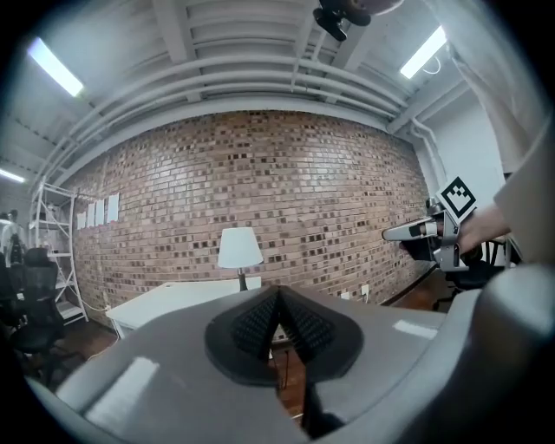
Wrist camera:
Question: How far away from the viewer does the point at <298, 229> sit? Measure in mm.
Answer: 1069

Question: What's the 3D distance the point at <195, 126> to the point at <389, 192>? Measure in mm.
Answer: 2329

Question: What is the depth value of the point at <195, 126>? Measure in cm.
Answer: 104

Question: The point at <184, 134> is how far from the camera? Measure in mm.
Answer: 1012

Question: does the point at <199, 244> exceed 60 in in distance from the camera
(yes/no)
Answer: no

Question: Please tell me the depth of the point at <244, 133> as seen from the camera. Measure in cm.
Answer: 110

